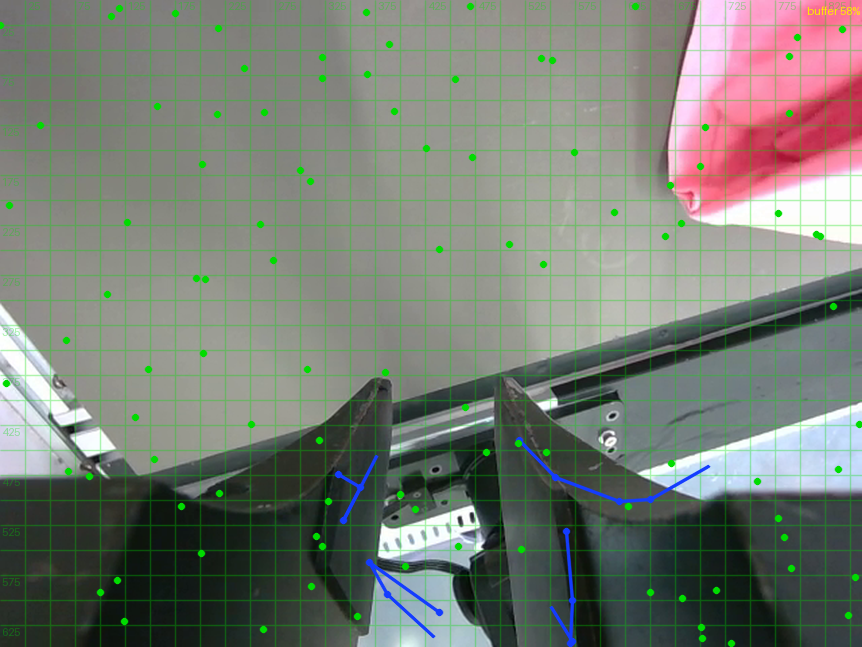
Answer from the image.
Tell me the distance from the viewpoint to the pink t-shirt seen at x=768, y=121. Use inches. I'd say 11.2 inches.
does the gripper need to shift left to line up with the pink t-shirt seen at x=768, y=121 no
